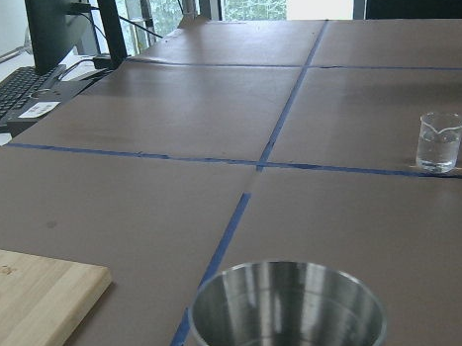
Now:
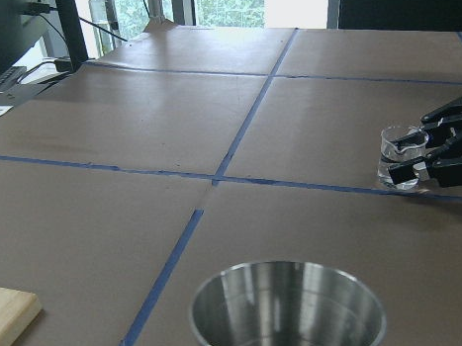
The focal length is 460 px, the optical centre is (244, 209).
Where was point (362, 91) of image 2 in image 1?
[396, 79]
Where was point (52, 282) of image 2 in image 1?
[119, 258]
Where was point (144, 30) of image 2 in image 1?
[179, 26]
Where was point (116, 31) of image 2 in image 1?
[151, 28]
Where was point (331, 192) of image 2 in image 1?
[372, 175]
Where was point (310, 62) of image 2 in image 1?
[342, 53]
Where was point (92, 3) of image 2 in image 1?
[128, 1]
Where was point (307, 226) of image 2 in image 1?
[350, 207]
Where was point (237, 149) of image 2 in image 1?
[278, 137]
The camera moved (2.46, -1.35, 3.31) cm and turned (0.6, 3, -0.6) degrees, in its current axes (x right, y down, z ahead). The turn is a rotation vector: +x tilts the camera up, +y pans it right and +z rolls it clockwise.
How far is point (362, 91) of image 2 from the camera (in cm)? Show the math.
In image 1: (396, 79)
Lens distortion: small
Corrected for the turn = (396, 79) rotated by (-0.6, -3, 0.6) degrees = (371, 88)
Parallax in x = 371 - 362 = 9 px, too small to triangulate
Estimated depth ~ 80.6 cm
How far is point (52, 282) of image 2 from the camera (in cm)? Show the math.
In image 1: (119, 258)
Lens distortion: small
Corrected for the turn = (119, 258) rotated by (-0.6, -3, 0.6) degrees = (92, 262)
Parallax in x = 92 - 52 = 40 px
Pixels from centre = 92 - 244 = -152 px
Depth = (focal length * move right - pixels from centre * move ahead) / parallax = (460 * 2.46 - (-152) * 3.31) / 40 = (1131.6 - (-503.12)) / 40 = 1634.72 / 40 = 40.9 cm
